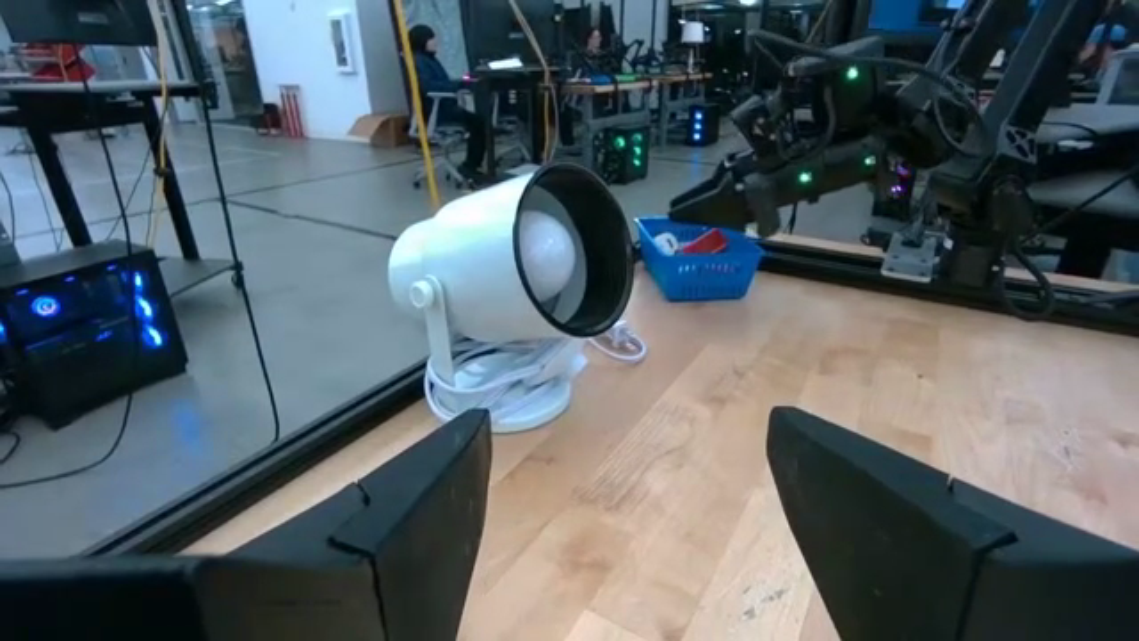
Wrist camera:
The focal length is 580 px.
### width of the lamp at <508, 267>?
About 143 mm

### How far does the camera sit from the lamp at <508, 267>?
About 321 mm

